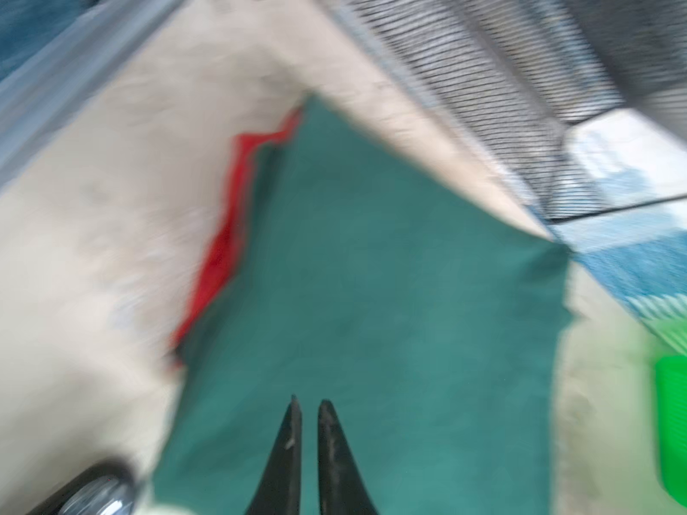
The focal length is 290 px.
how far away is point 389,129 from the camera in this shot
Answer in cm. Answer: Estimated at 32.2cm.
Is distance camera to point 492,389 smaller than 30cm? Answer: Yep
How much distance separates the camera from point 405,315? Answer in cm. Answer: Somewhere near 17.5cm.
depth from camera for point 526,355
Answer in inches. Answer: Maybe 8.6in.
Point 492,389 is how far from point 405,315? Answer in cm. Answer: Close to 8.0cm.
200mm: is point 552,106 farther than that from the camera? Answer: Yep
